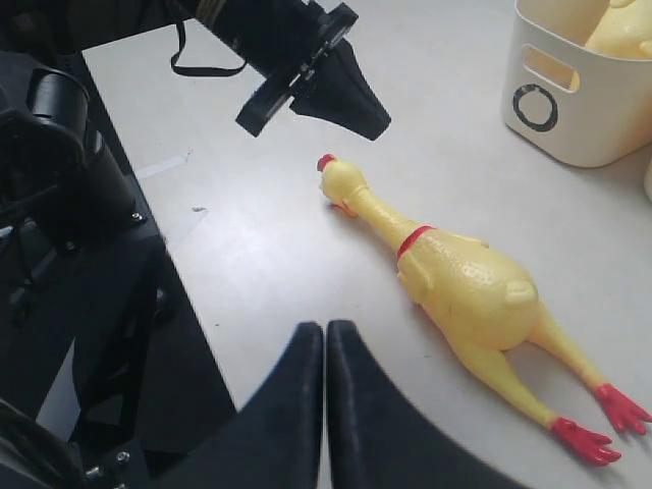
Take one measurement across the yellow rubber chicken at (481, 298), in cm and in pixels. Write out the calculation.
Actual size ≈ 8.2 cm
Endpoints: (443, 331), (520, 265)
Apparent size = √((520 - 443)² + (331 - 265)²) = 101 px
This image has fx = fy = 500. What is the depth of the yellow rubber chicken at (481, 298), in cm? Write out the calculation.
Distance from the camera = focal length · actual size / apparent size = 500 · 8.2 / 101 = 40.6 cm
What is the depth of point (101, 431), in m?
0.532
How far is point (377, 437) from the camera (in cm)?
7.0
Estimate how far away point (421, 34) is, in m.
0.813
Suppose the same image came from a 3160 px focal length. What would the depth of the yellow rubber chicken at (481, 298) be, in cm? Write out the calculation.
Distance from the camera = focal length · actual size / apparent size = 3160 · 8.2 / 101 = 256.6 cm
